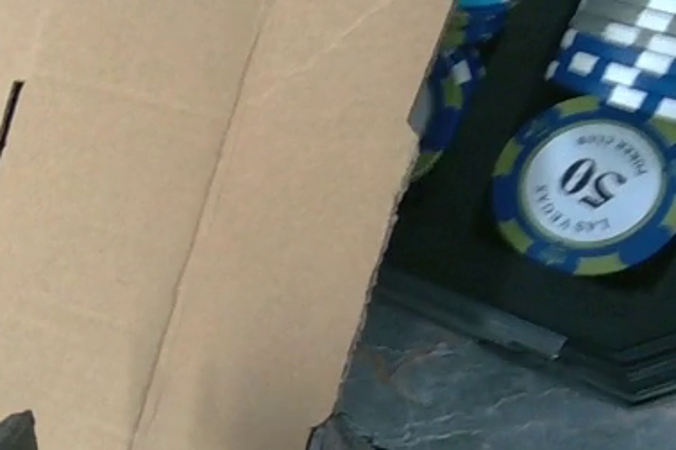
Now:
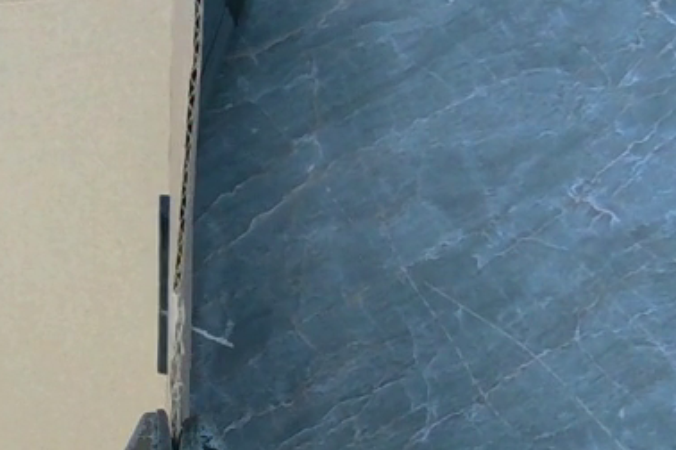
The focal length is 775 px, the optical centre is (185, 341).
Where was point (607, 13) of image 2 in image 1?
out of view
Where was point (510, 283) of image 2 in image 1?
out of view
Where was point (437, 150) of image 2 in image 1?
out of view
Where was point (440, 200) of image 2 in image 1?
out of view
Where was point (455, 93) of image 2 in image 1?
out of view
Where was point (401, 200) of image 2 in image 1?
out of view
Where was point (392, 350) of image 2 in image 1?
out of view
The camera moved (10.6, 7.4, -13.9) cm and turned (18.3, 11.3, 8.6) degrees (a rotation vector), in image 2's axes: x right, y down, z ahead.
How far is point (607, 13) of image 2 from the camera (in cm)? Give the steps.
Match in image 1: out of view, so can't triangulate
Estimated depth ≈ 31.1 cm
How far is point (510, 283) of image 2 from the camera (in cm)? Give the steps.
Match in image 1: out of view, so can't triangulate
Estimated depth ≈ 28.5 cm
